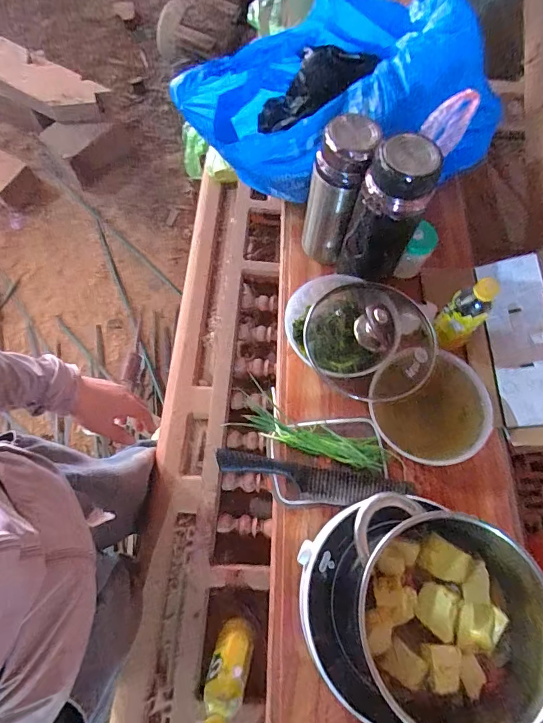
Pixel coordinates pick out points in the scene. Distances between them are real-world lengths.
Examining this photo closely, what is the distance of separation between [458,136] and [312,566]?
2.174ft

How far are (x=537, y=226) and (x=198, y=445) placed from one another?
37.84 inches

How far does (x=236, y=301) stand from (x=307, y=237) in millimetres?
264

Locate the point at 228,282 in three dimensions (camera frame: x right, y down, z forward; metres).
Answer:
(-0.104, -0.188, 1.017)

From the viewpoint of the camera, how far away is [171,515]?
2.704ft

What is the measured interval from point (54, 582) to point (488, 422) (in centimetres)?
58.5

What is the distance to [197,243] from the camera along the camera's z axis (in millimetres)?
1156

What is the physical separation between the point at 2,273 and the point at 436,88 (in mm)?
1524

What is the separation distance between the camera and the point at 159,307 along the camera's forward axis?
1.549 metres

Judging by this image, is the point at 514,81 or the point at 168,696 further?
the point at 514,81

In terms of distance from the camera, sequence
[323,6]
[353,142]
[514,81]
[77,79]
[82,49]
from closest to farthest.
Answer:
[353,142], [323,6], [514,81], [77,79], [82,49]

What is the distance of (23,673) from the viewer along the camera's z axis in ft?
1.142

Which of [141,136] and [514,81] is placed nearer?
[514,81]

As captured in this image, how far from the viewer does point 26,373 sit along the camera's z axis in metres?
0.464

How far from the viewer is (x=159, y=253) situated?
166.9cm

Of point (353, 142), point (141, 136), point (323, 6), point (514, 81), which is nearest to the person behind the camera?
point (353, 142)

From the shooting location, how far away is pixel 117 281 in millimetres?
1622

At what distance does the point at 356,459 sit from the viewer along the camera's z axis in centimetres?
63.8

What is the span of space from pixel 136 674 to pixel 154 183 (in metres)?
1.692

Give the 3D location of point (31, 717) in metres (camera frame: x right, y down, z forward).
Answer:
(-0.199, 0.295, 0.352)

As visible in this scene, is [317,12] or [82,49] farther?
[82,49]

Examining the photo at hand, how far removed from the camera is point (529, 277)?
0.749 metres

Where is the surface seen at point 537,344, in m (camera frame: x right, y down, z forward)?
(0.450, -0.029, 0.720)
